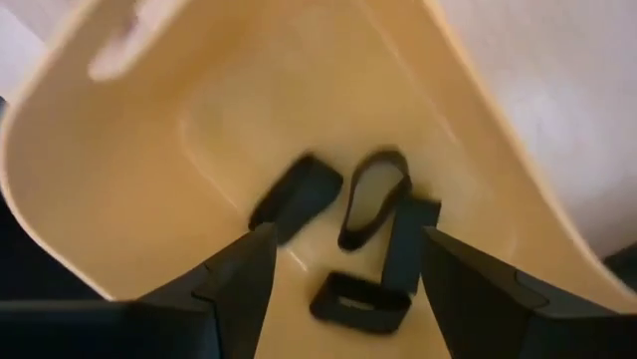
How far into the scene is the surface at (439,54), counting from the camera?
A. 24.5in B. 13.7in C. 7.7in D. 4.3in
D
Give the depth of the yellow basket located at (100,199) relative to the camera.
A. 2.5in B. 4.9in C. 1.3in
B
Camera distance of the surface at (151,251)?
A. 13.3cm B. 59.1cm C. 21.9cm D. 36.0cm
A
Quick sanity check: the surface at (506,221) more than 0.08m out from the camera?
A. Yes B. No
A
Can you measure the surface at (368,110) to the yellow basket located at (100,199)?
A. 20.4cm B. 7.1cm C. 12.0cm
C
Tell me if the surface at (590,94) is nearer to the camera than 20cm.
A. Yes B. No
A
